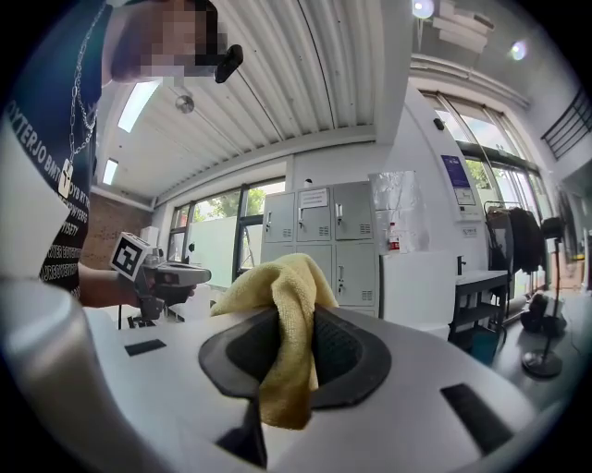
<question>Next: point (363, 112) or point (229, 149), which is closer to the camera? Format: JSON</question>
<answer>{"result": "point (363, 112)"}</answer>
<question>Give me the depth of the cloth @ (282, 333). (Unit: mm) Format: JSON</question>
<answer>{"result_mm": 90}</answer>
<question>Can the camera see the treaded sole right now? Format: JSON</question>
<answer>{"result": false}</answer>
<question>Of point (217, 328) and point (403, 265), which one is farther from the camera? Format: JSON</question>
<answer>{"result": "point (403, 265)"}</answer>
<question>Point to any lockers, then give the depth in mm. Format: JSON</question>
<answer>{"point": [319, 241], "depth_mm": 1017}</answer>
